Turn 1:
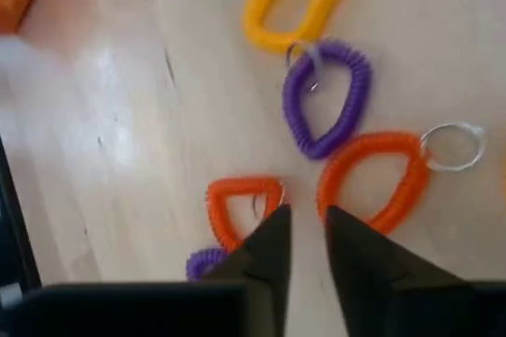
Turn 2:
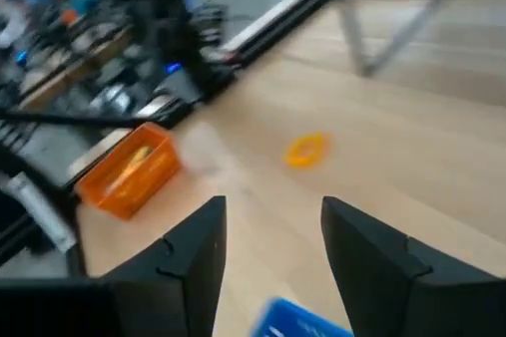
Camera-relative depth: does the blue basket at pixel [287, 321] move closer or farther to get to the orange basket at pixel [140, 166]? farther
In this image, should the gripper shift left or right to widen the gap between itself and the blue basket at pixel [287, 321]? left
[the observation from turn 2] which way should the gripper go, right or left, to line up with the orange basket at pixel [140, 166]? left
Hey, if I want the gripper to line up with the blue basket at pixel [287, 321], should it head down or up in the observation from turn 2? down
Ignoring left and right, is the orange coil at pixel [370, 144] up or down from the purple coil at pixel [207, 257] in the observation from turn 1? up
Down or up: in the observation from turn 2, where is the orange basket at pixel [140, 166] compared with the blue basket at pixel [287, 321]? up
